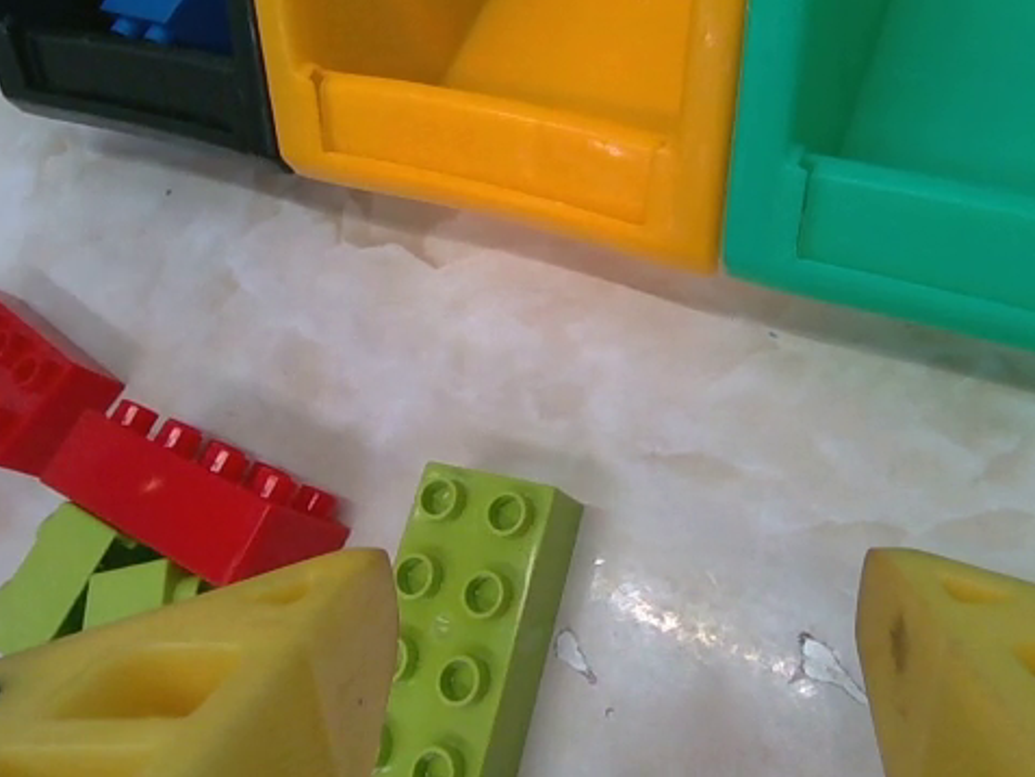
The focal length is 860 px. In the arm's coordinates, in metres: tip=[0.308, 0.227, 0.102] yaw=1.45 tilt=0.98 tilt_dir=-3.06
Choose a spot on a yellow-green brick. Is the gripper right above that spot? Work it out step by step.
Yellow-green brick: at (461, 630)
Going straight down, the gripper lands at: (753, 657)
Offset right in the image ≈ -0.054 m
Offset up in the image ≈ 0.005 m
Image right, in the arm's axes = (cos(yaw), sin(yaw)) = (cos(1.45), sin(1.45)) = (0.121, 0.993)
Image up, in the arm's axes = (-sin(yaw), cos(yaw)) = (-0.993, 0.121)
Move = offset right × image right + offset up × image up = -0.054 × (0.121, 0.993) + 0.005 × (-0.993, 0.121) = (-0.011, -0.053) m
New position = tip + move = (0.308, 0.227) + (-0.011, -0.053) = (0.297, 0.174) m
Distance to move = √((-0.011)² + (-0.053)²) = 0.054 m
Lined up (within 0.02 m)? 0.054 ≥ 0.02, so no
